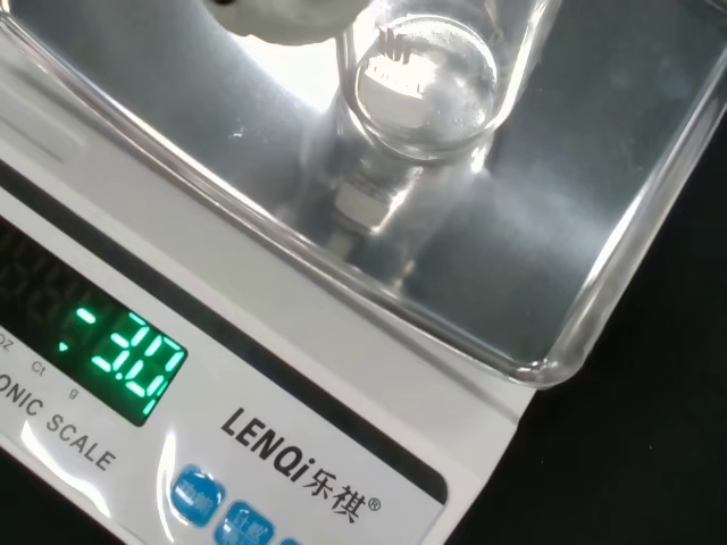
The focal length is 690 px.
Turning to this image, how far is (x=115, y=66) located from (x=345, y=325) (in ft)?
0.302

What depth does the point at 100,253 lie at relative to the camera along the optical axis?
0.187 meters

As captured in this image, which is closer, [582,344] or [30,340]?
[582,344]

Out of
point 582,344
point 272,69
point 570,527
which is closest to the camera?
point 582,344

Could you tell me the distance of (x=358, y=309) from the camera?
0.605 feet

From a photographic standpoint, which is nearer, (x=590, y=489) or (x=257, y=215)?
(x=257, y=215)

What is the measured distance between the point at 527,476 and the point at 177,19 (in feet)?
0.595

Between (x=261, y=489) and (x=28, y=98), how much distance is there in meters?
0.123

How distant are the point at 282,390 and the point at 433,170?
0.234 feet

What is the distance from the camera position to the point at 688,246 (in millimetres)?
274

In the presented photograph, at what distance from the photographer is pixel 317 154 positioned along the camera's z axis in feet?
0.609

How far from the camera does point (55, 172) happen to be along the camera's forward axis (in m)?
0.188

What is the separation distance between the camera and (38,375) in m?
0.193

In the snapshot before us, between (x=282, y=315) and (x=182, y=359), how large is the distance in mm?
30

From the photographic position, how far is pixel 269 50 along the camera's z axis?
19.4 centimetres

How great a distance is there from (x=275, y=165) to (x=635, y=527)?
0.561 feet

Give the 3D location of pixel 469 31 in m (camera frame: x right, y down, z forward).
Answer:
(0.030, -0.072, 0.207)

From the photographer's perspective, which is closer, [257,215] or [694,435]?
[257,215]

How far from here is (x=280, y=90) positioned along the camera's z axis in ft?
0.625

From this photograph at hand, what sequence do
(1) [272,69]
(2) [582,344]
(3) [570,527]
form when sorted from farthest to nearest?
(3) [570,527] → (1) [272,69] → (2) [582,344]

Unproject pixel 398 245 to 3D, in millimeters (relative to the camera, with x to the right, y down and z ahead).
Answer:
(8, -7, 178)

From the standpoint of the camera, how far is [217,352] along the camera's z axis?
18.4cm

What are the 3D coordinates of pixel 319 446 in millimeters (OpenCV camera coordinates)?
(-12, 45, 180)
